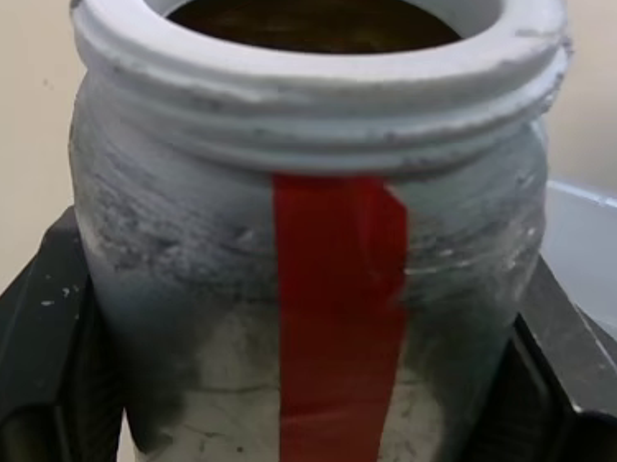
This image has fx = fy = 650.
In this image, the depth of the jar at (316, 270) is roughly 54 mm.
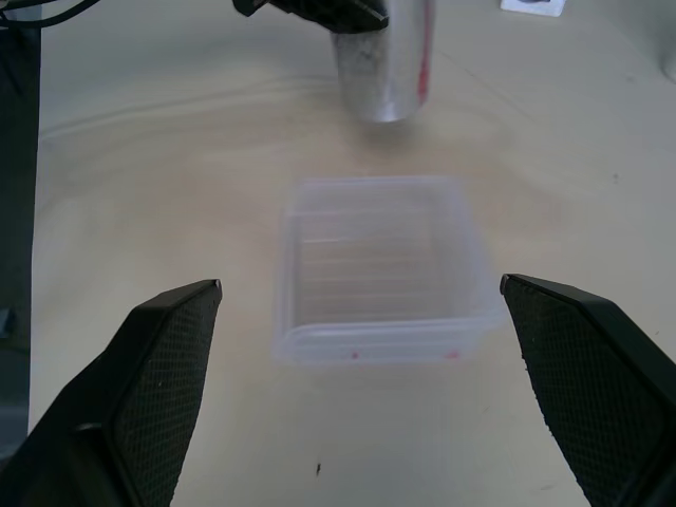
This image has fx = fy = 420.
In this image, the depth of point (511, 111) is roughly 377 mm.
